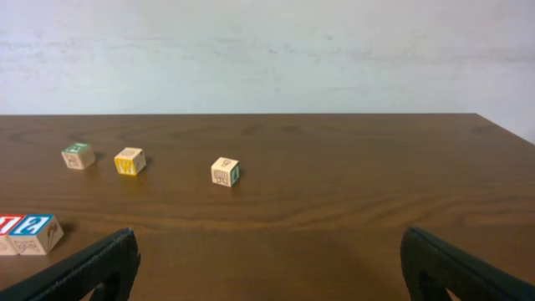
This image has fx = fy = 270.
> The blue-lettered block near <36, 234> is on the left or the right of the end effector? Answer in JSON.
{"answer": "left"}
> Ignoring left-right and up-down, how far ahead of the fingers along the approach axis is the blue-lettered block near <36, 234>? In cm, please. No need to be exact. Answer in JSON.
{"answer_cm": 14}
